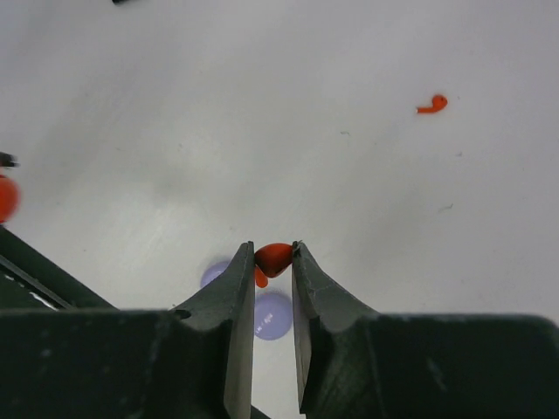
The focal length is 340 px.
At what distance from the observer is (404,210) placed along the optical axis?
0.367m

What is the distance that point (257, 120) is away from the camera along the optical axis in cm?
36.4

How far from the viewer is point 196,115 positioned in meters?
0.364

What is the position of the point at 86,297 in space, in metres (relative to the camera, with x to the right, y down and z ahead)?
(-0.218, 0.098, 0.382)

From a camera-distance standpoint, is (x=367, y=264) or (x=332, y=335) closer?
(x=332, y=335)

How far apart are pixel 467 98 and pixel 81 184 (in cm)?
42.7

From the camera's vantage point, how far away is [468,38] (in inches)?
13.98

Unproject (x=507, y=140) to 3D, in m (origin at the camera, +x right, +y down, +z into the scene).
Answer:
(0.244, -0.075, 0.361)

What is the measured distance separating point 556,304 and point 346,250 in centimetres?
24.0

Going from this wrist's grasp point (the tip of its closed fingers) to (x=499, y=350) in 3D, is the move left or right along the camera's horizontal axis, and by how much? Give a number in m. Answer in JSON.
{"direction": "right", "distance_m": 0.023}

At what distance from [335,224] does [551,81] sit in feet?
0.895

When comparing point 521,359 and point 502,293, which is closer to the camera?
point 521,359

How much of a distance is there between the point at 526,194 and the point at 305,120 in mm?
251

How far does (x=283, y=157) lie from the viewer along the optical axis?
366 mm

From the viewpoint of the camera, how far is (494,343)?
0.107ft

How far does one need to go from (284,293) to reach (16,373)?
0.354 meters

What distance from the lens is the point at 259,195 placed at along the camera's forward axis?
36.9 centimetres

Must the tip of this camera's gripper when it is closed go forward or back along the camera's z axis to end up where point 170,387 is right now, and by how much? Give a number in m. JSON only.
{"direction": "back", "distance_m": 0.115}

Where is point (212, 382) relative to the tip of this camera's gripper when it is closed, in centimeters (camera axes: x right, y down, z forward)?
(-0.9, 1.1, -9.5)

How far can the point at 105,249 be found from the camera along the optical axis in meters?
0.376

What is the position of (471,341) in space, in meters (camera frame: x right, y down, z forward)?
(0.019, 0.013, 0.033)

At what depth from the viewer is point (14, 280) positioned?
0.379 m

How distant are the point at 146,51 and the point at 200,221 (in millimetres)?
191

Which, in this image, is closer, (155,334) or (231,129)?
(155,334)

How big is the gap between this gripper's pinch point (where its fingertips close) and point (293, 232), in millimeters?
222
